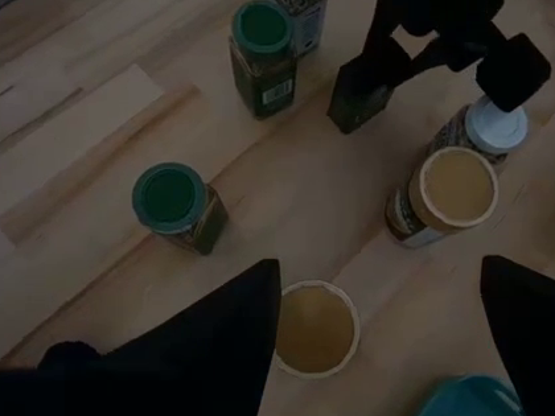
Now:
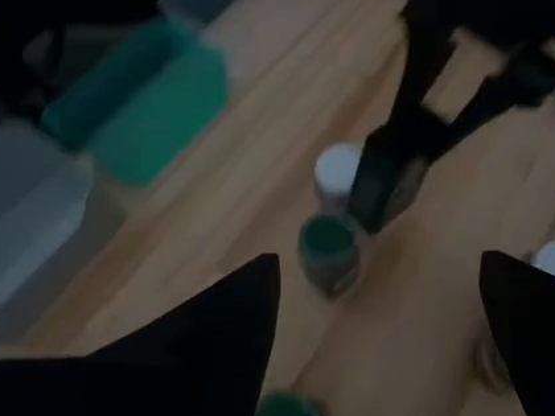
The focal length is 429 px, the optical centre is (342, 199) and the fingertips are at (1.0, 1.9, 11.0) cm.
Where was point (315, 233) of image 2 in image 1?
[250, 18]
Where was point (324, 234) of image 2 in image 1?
[260, 22]
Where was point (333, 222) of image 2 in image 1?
[272, 10]
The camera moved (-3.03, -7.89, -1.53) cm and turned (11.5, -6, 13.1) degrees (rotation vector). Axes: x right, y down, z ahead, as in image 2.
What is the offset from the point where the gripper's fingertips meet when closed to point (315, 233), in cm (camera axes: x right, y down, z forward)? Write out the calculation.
In image 1: (250, 18)
Lens distortion: small
With the camera's turn undone = (250, 18) rotated by (-11.5, 6, -13.1) degrees = (273, 133)
Disparity in y = 133 − 233 = -100 px
Pixels from centre = 133 − 199 = -66 px
Depth = (focal length × move down − pixels from centre × move ahead) / disparity = (429 × (-7.89) − (-66) × (-1.53)) / (-100) = (-3384.81 − 100.98) / (-100) = -3485.79 / (-100) = 34.9 cm
Right of the camera = (x − centre x) × depth / focal length = (315 − 342) × 34.9 / 429 = -2.2 cm
Down from the camera = (y − centre y) × depth / focal length = (233 − 199) × 34.9 / 429 = 2.8 cm
Offset = (right, down, depth) − fingertips = (-2.2, 2.8, 34.9) − (1.0, 1.9, 11.0) = (-3.2, 0.9, 23.9) cm
Between the fingers? no
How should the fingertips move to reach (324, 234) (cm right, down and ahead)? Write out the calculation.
In image 1: (260, 22)
Lens distortion: small
With the camera's turn undone = (260, 22) rotated by (-11.5, 6, -13.1) degrees = (283, 134)
Disparity in y = 134 − 234 = -100 px
Pixels from centre = 134 − 199 = -65 px
Depth = (focal length × move down − pixels from centre × move ahead) / disparity = (429 × (-7.89) − (-65) × (-1.53)) / (-100) = (-3384.81 − 99.45) / (-100) = -3484.26 / (-100) = 34.8 cm
Right of the camera = (x − centre x) × depth / focal length = (324 − 342) × 34.8 / 429 = -1.5 cm
Down from the camera = (y − centre y) × depth / focal length = (234 − 199) × 34.8 / 429 = 2.8 cm
Offset = (right, down, depth) − fingertips = (-1.5, 2.8, 34.8) − (1.0, 1.9, 11.0) = (-2.5, 0.9, 23.8) cm
Between the fingers? no
